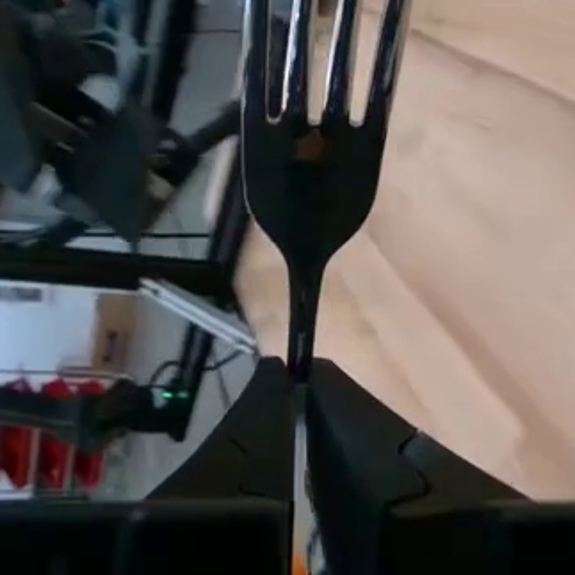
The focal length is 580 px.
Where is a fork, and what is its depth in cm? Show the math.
Location: (312, 162)
Edges: (243, 155), (377, 172)
Size in the image = √((377 - 243)² + (172 - 155)²) = 135 px
True size ≈ 2.3 cm
Depth = focal length × true size / size in the image = 580 × 2.3 / 135 = 9.9 cm
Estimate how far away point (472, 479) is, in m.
0.063
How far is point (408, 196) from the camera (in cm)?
38.3
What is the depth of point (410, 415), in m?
0.362
